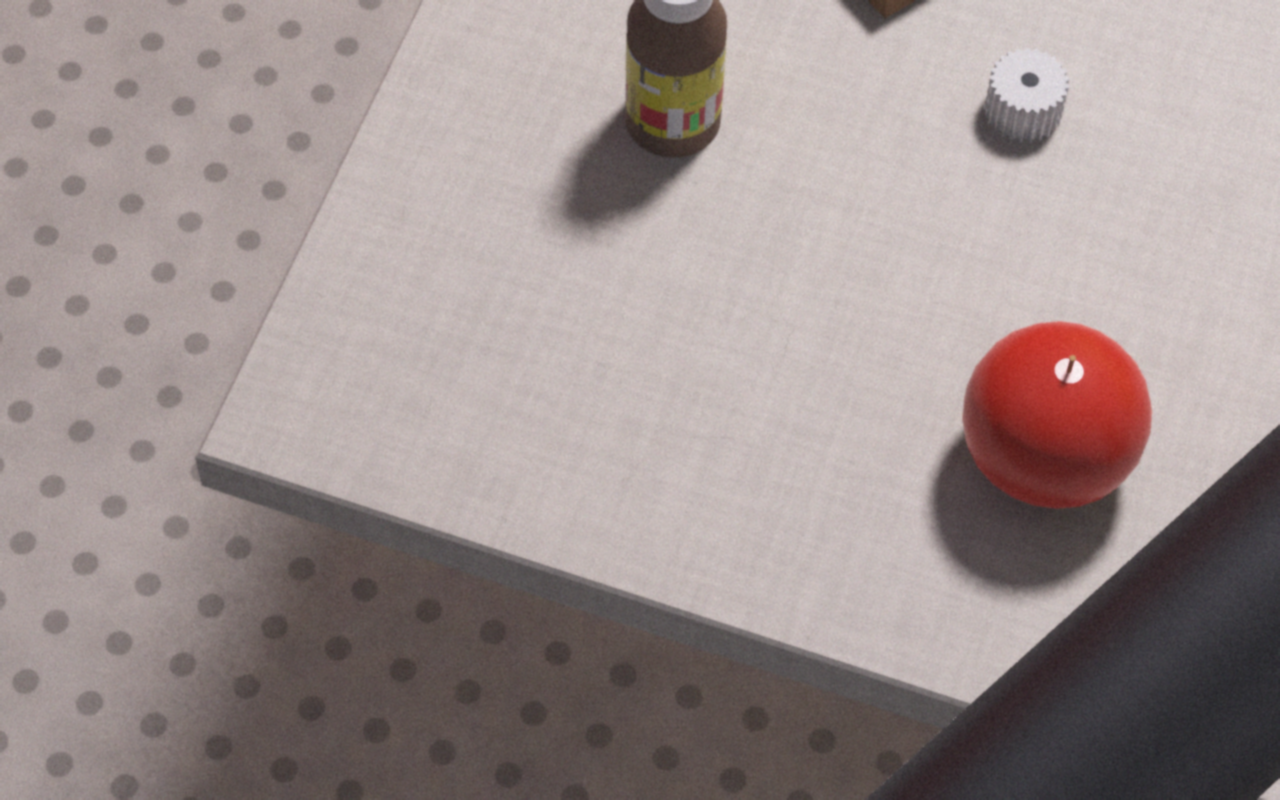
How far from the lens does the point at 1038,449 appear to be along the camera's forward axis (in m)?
1.17

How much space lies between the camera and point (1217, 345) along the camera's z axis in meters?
1.26

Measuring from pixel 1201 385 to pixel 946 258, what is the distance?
0.411ft

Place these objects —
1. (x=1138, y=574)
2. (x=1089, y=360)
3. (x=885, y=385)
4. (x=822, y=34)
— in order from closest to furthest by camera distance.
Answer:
(x=1138, y=574), (x=1089, y=360), (x=885, y=385), (x=822, y=34)

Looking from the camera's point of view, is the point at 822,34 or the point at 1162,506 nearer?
the point at 1162,506

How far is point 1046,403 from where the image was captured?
116.7 cm

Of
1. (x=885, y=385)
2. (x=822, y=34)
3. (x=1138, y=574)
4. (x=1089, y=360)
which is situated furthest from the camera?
(x=822, y=34)

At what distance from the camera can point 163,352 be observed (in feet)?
6.98

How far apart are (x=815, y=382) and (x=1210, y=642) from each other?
25.85 inches

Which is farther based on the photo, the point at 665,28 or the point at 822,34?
the point at 822,34

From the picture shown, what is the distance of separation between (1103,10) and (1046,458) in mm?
282

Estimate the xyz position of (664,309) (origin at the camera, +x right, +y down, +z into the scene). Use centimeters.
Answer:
(1.1, -4.0, 126.9)

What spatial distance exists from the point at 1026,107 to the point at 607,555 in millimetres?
285

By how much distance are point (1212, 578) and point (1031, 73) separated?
28.71 inches

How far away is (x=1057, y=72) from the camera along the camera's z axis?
51.44 inches

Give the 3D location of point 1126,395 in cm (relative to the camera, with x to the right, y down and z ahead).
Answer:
(19.8, -0.2, 117.4)

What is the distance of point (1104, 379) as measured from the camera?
117.2cm

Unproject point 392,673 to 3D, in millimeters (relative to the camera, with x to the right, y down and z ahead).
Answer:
(-171, 189, 2001)

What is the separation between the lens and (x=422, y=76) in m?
1.33

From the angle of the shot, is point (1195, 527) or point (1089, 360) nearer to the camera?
point (1195, 527)

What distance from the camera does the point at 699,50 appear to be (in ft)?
4.09

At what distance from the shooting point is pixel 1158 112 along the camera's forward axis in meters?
1.32

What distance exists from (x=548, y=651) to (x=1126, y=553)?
2.789 ft
